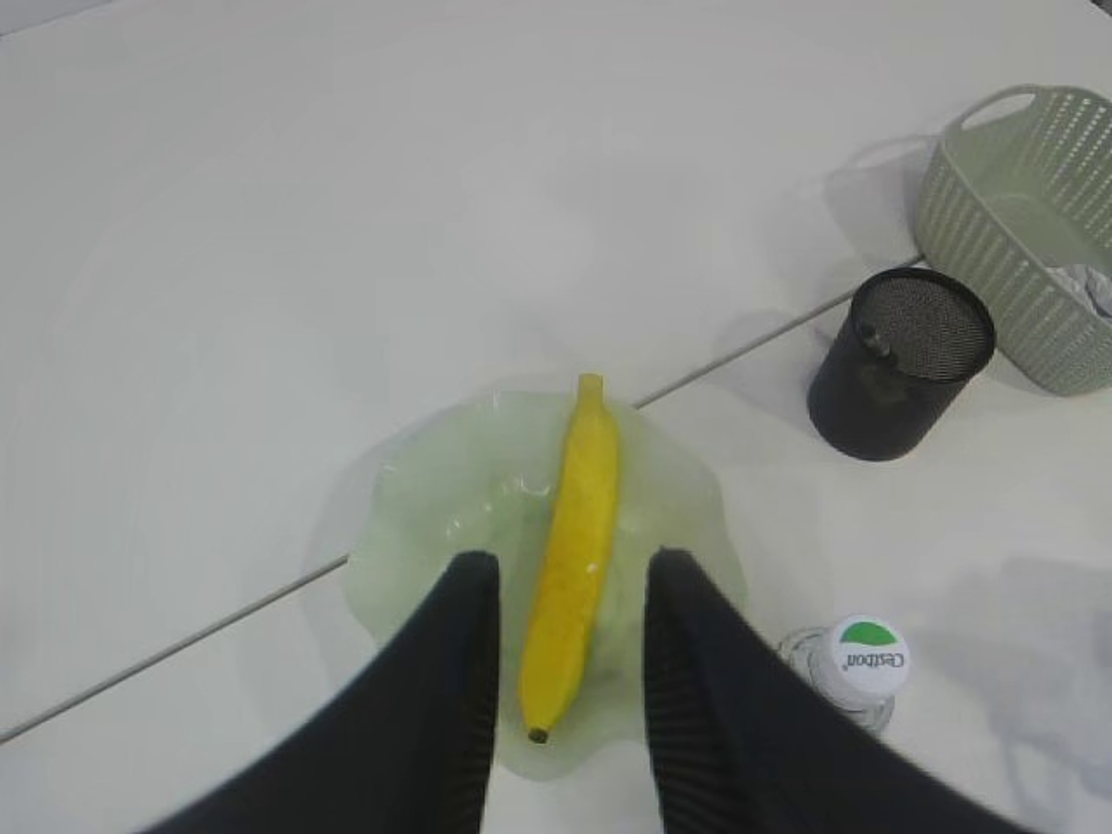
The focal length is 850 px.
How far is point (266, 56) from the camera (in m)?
0.770
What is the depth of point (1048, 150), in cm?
66.1
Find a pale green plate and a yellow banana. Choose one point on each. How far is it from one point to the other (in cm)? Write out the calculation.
Pale green plate: pixel (469, 485), depth ≈ 53.4 cm
Yellow banana: pixel (581, 537), depth ≈ 50.0 cm
Offset across the image ≈ 7.4 cm
Depth offset = 53.4 - 50.0 = 3.4 cm
Distance = √(offset across the image² + depth offset²) = √(7.4² + 3.4²) = 8.1 cm
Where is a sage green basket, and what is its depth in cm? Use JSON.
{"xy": [1017, 186], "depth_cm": 68.5}
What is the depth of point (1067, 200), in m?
0.671
